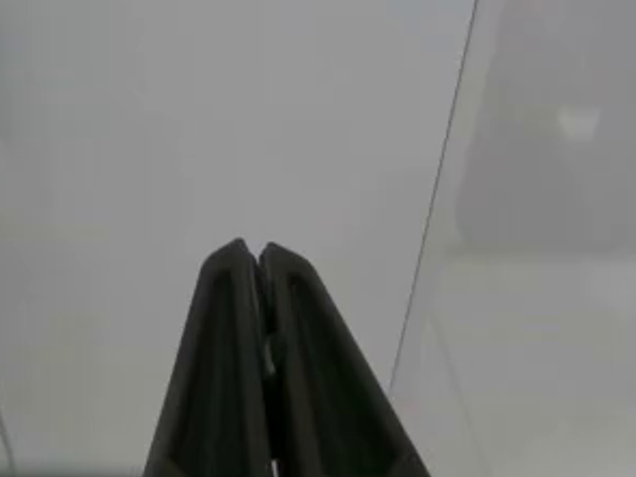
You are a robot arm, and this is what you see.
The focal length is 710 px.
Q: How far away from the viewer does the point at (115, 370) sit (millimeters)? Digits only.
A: 665
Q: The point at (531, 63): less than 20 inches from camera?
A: No.
